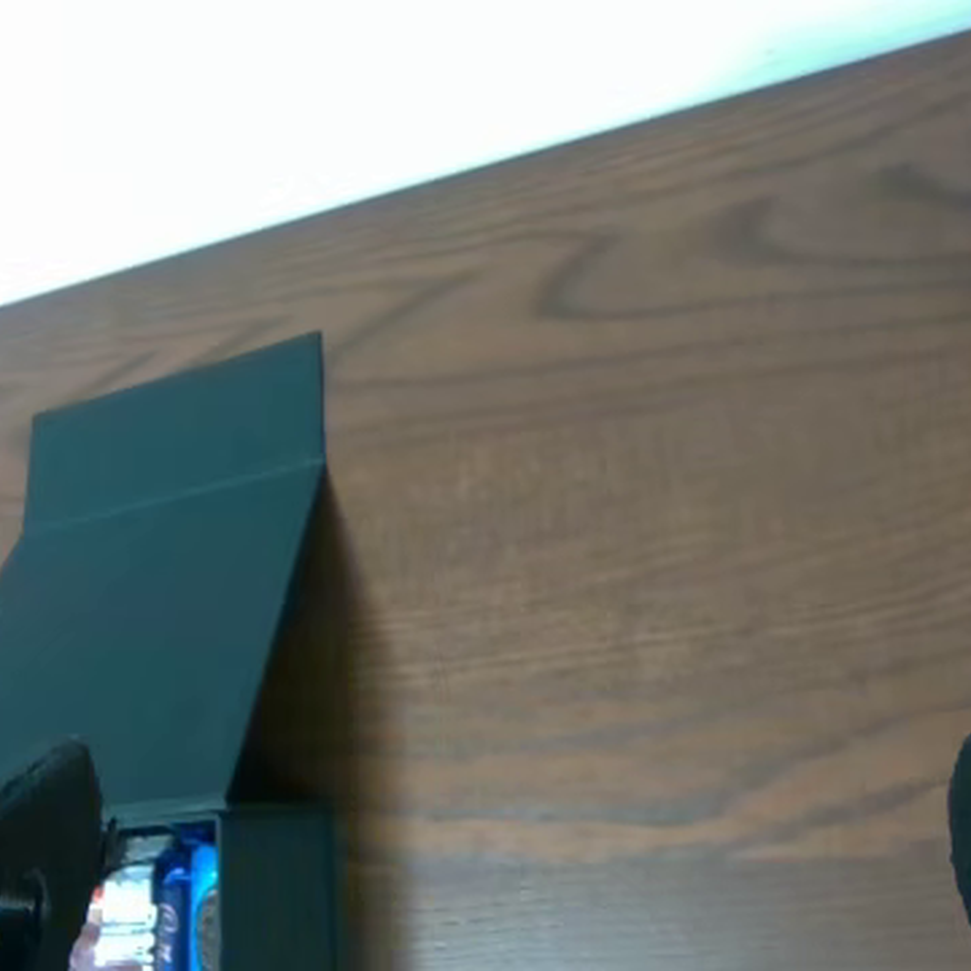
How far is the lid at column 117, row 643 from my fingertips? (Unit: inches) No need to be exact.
14 in away.
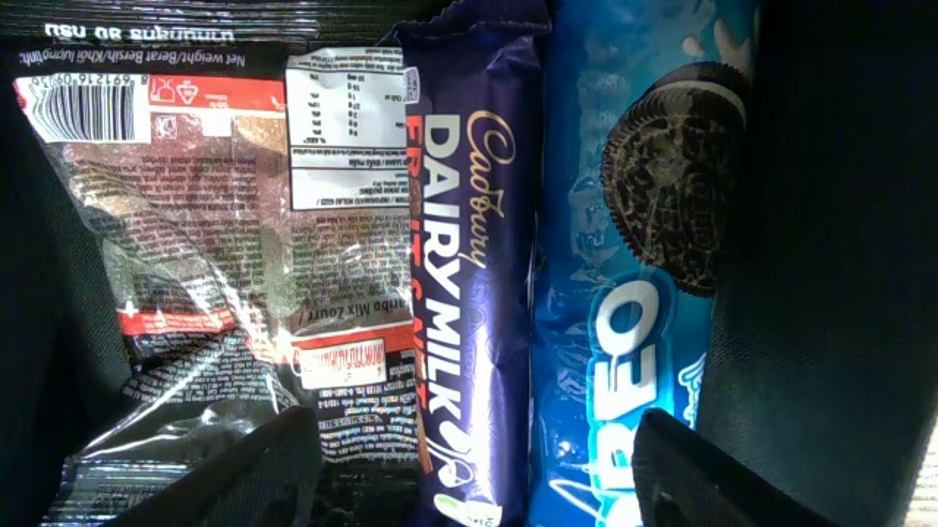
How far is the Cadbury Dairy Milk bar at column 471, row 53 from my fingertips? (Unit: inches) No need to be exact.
3 in away.
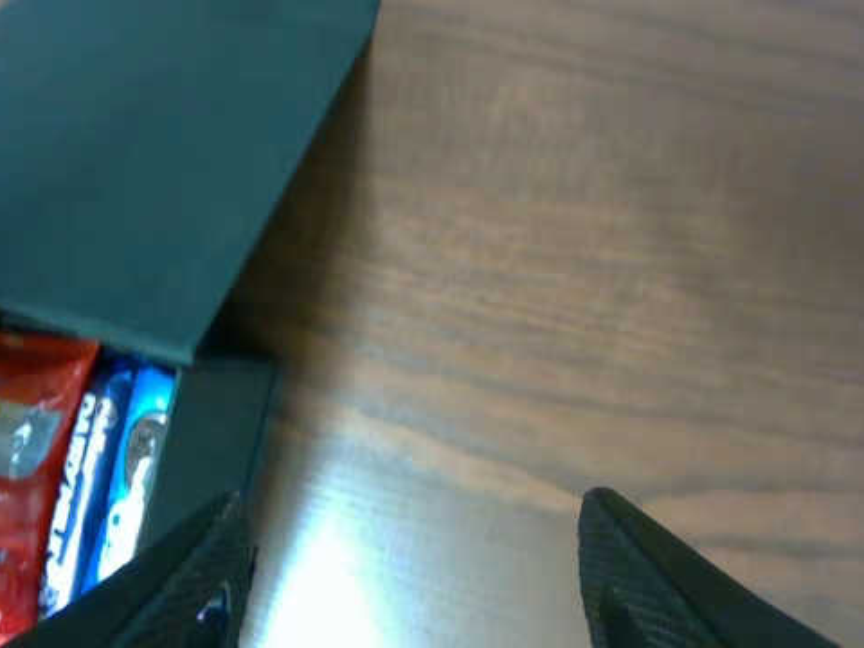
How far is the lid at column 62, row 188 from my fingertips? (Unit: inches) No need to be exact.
9 in away.
